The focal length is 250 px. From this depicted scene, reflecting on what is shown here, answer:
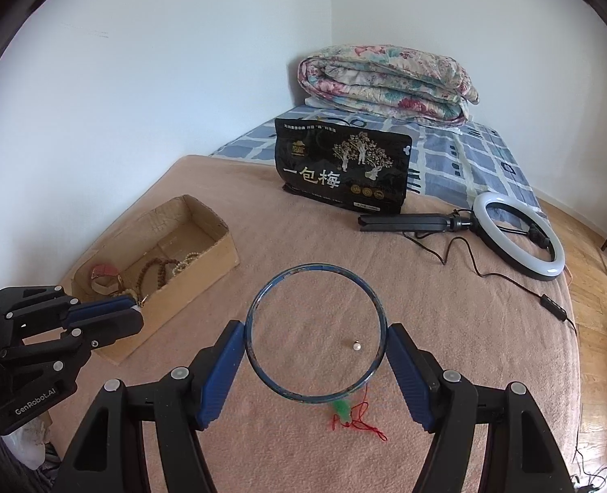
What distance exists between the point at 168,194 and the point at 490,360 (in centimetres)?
67.9

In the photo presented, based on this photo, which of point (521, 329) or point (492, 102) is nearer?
point (521, 329)

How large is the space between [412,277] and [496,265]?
173 mm

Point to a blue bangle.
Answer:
(273,383)

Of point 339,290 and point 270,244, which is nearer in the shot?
point 339,290

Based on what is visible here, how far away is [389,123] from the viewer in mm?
844

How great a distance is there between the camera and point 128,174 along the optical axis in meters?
0.484

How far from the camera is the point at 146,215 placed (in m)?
0.370

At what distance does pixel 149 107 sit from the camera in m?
0.465

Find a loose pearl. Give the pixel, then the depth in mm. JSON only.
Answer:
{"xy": [355, 346], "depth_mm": 263}

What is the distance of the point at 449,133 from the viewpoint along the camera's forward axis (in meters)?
0.811

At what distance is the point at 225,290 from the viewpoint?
33.1 cm

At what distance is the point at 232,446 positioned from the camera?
18.8 centimetres

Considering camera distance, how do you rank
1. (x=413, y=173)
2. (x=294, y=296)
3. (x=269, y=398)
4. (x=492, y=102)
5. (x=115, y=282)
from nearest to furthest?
(x=269, y=398)
(x=294, y=296)
(x=115, y=282)
(x=413, y=173)
(x=492, y=102)

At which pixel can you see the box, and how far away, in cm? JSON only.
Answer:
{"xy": [188, 296], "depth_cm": 30.8}

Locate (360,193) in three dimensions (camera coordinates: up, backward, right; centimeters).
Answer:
(8.8, -39.9, 9.2)

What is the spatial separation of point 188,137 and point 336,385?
70.4 centimetres

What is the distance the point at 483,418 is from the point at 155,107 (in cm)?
73.7

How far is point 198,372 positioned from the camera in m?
0.075

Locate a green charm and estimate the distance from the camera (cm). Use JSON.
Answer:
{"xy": [342, 408], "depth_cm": 21.3}

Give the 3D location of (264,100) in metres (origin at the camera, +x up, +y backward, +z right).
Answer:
(0.571, -0.850, -0.158)
